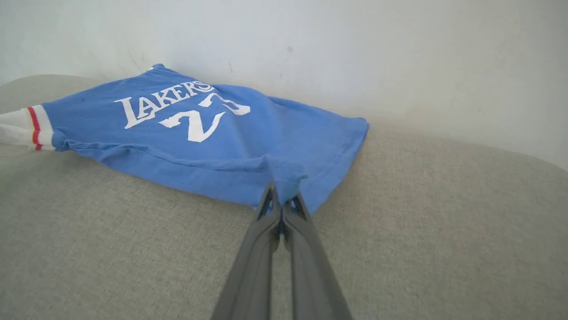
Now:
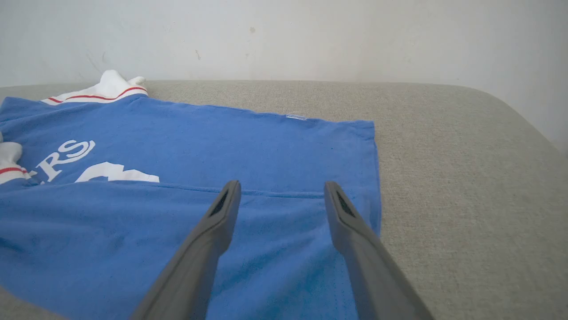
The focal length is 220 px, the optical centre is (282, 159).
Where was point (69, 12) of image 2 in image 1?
[112, 9]
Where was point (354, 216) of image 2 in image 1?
on the gripper
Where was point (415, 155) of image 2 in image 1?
[443, 292]
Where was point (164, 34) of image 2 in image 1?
[199, 42]
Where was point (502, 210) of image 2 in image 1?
out of view
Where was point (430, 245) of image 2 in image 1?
out of view
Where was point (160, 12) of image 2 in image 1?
[196, 19]
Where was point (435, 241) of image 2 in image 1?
out of view
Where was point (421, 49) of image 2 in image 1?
[498, 100]
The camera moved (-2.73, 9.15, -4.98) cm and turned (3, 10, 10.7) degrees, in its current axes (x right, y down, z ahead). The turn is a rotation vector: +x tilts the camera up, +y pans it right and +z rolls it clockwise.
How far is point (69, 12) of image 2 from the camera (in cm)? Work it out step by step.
Match in image 1: (112, 9)
Lens distortion: too large to triangulate
Depth by eye ≈ 41.9 cm
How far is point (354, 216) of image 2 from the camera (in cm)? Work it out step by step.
Match in image 1: it moves with the camera, so can't triangulate
Depth by eye ≈ 8.5 cm
